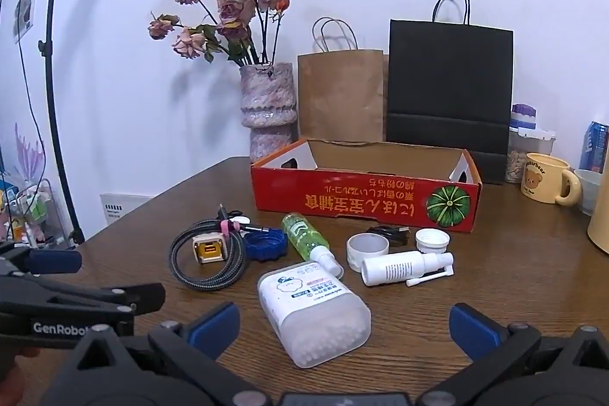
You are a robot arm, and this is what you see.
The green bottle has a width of 1.2 inches.
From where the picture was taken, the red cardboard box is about 16.7 inches away.
